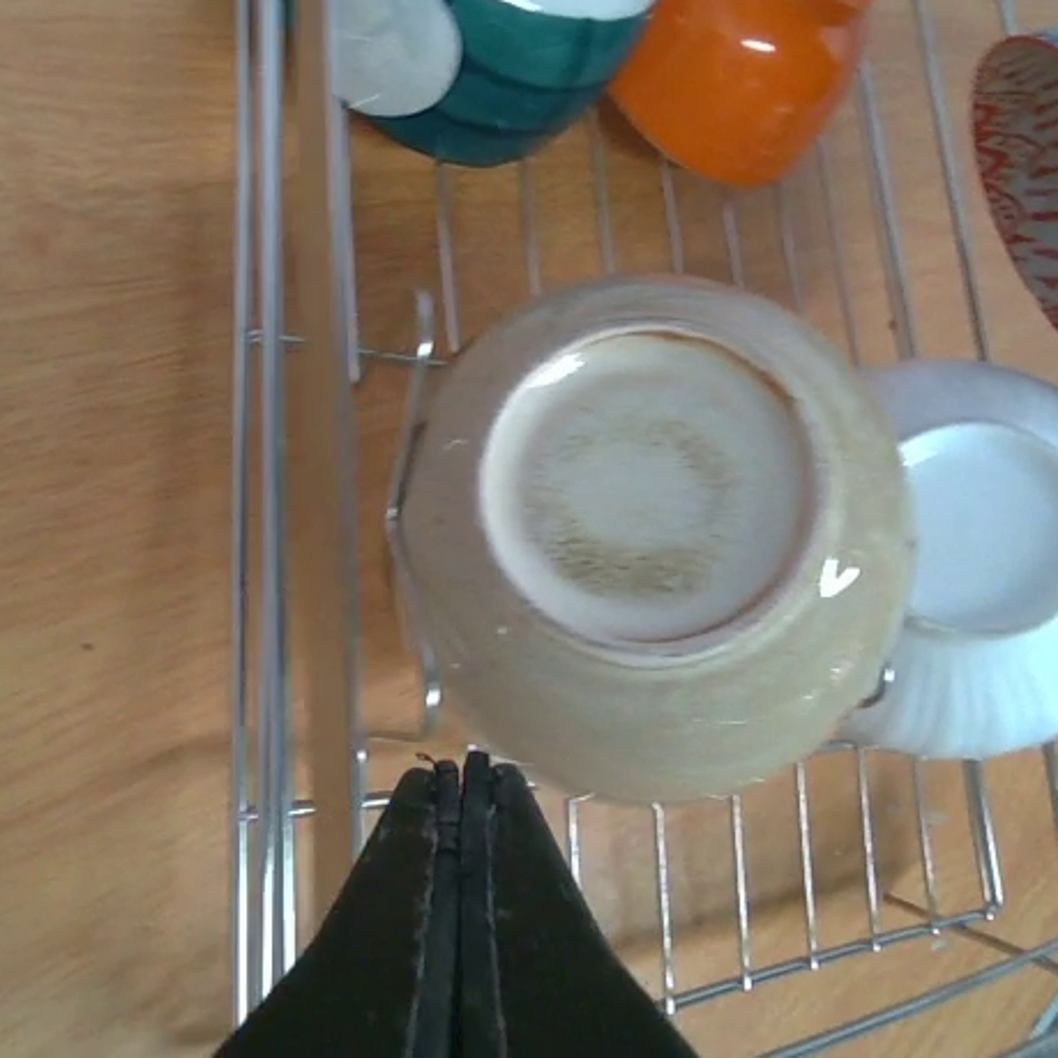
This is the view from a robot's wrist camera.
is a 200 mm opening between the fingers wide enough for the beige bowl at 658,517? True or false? True.
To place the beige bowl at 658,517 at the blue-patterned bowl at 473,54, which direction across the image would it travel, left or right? left
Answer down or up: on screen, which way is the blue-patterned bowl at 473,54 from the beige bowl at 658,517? up
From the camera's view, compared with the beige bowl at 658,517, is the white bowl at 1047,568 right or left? right
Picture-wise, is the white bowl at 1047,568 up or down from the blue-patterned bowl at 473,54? down
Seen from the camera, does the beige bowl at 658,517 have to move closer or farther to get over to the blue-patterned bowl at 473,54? farther
